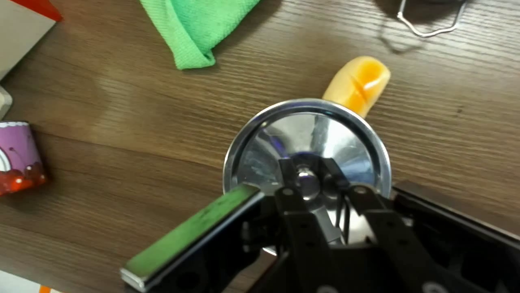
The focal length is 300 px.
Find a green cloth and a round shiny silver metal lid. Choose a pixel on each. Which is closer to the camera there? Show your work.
Green cloth: pixel (193, 22), depth ≈ 22.6 cm
Round shiny silver metal lid: pixel (304, 125), depth ≈ 17.7 cm
Comparison: 17.7 < 22.6
Closer: round shiny silver metal lid
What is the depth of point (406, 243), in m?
0.09
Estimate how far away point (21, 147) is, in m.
0.25
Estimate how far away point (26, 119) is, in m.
0.28
